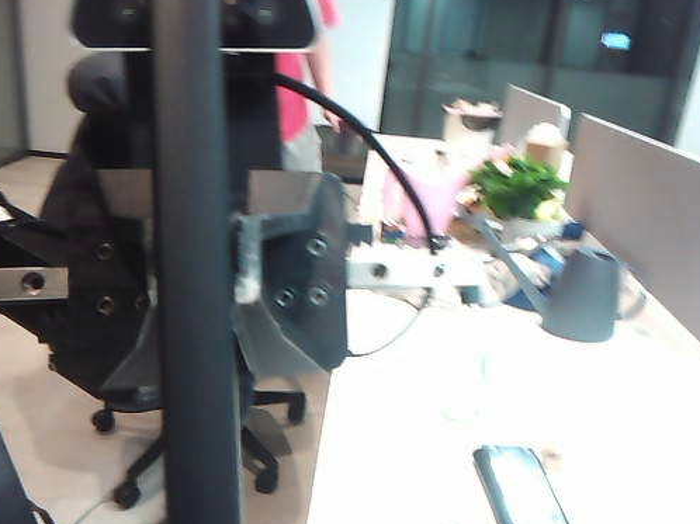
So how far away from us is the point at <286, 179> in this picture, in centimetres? 19.6 centimetres from the camera.
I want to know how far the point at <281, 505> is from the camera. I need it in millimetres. It's roughly 1882 millimetres from the lens.
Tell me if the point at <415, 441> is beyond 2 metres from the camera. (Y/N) N.
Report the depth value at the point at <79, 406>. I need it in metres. I'd say 2.243 metres.
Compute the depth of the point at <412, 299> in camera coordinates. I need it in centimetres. Roughly 135.1 centimetres from the viewpoint.
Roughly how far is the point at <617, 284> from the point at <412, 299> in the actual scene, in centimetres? Just about 40.7 centimetres.
